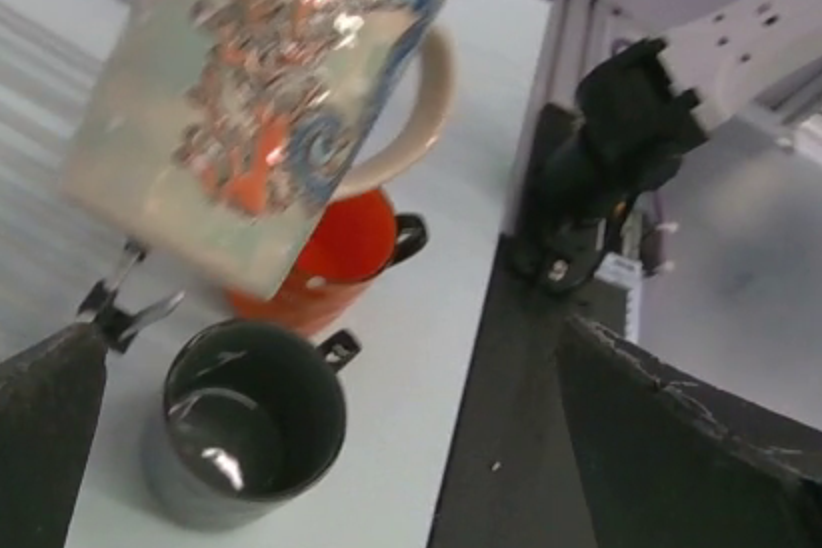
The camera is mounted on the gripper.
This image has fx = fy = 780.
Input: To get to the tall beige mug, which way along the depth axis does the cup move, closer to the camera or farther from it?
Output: closer
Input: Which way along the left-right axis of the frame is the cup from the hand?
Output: right
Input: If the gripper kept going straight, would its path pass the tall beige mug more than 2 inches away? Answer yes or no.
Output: No.
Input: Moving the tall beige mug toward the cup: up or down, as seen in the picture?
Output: down
